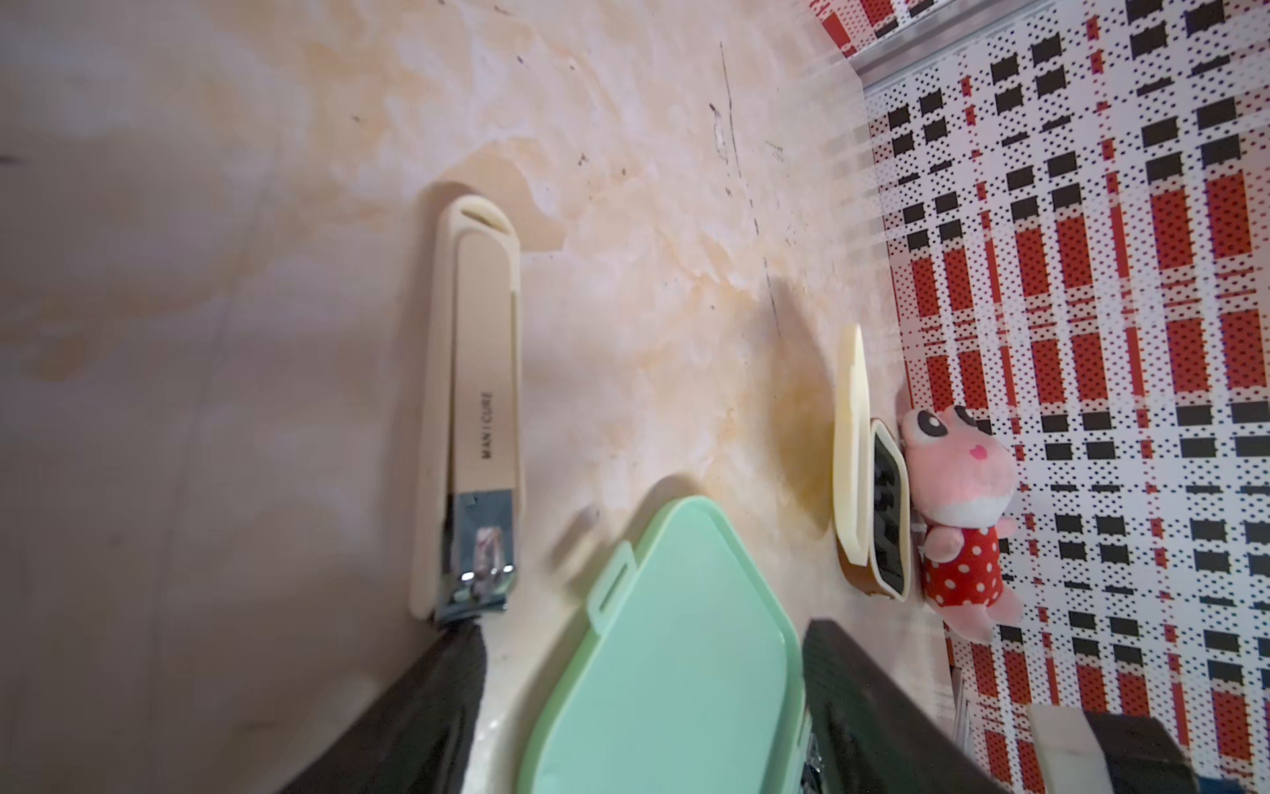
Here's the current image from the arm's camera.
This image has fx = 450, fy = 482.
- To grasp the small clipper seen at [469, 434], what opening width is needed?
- Approximately 2.0cm.
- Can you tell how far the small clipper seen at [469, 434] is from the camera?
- Approximately 9.5cm.
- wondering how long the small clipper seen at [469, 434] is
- Approximately 9.0cm.
